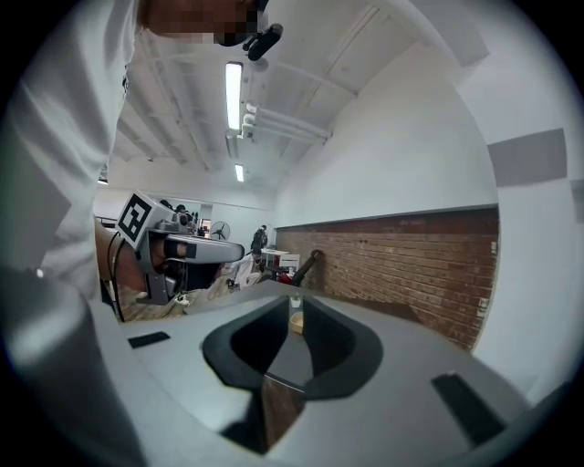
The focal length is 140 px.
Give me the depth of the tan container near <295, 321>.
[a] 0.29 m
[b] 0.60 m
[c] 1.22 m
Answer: b
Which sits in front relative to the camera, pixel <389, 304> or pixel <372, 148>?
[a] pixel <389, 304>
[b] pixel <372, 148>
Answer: a
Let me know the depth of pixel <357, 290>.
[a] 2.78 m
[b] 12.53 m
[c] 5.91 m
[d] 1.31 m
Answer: d
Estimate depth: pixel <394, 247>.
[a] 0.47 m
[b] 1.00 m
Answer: b
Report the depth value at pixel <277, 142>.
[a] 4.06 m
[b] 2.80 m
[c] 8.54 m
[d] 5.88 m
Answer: b
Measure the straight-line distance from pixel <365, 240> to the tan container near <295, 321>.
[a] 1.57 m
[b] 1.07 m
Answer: b
